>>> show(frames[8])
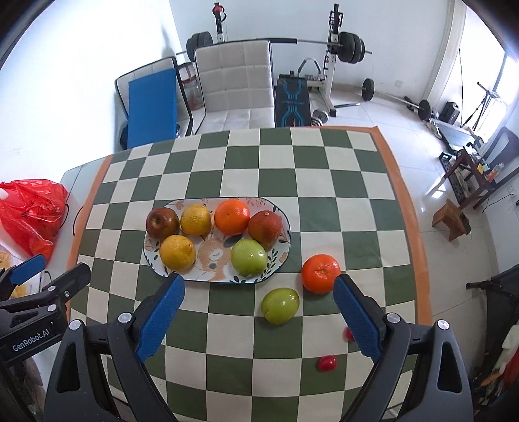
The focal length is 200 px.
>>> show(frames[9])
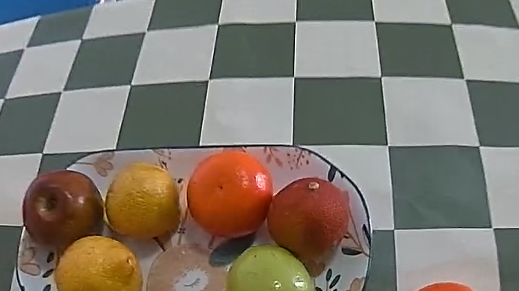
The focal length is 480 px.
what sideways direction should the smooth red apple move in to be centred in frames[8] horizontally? Right.
